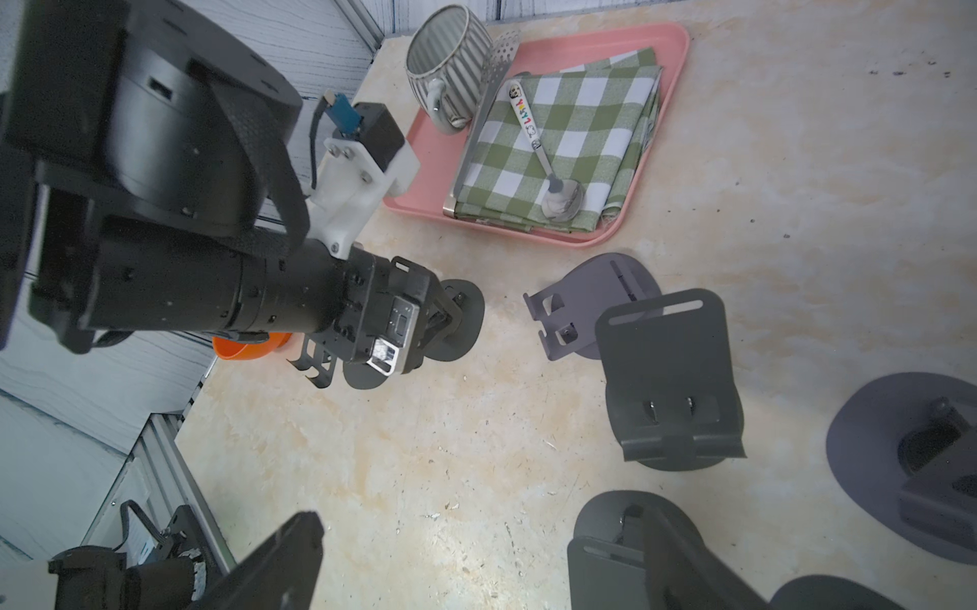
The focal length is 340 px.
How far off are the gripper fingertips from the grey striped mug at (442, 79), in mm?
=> 385 millimeters
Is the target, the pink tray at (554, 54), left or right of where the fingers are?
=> Right
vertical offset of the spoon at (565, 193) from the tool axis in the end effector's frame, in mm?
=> Up by 48 millimeters
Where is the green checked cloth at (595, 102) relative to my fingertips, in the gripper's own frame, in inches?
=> Right by 4.1 inches, up by 4.6 inches and forward by 12.4 inches
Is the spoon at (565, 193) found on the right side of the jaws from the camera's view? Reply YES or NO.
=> YES
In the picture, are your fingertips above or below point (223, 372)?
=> Below
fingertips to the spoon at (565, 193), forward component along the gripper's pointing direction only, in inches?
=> 10.1 inches
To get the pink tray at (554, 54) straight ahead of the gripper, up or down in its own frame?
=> Up
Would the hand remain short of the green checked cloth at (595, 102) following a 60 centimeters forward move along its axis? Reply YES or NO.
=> NO
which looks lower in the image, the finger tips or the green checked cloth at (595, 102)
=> The finger tips
